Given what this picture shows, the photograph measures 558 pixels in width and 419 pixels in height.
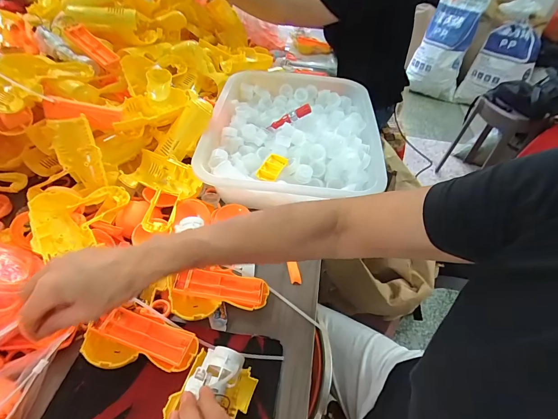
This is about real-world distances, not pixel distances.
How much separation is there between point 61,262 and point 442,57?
2.405 metres

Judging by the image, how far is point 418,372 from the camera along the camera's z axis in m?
0.312

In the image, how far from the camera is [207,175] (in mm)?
450

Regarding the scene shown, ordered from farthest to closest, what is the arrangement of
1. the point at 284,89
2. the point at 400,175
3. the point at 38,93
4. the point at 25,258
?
the point at 400,175 → the point at 284,89 → the point at 38,93 → the point at 25,258

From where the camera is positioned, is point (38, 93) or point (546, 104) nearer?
point (38, 93)

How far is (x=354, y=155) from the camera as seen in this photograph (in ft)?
1.676

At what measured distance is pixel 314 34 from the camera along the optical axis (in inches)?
37.95

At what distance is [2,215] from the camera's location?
0.486 metres

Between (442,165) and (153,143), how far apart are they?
1.593m

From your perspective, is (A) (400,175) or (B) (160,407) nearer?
(B) (160,407)

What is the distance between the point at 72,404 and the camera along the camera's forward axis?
345 mm

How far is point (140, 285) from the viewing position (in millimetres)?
288

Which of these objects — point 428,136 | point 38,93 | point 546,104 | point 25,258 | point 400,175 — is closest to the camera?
point 25,258

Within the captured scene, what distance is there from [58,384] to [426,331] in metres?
1.117

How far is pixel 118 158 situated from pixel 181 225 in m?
0.212

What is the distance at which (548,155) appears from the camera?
9.01 inches

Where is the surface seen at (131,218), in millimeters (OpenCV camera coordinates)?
(-219, 14, 465)

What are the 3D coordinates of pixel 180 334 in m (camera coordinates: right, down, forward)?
(-0.113, 0.143, 0.358)

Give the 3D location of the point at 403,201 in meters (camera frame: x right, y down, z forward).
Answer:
(0.120, -0.008, 0.299)

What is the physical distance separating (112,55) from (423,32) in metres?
2.179

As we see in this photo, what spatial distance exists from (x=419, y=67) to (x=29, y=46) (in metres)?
2.245

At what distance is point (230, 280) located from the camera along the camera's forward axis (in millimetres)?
414

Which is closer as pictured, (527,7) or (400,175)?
(400,175)
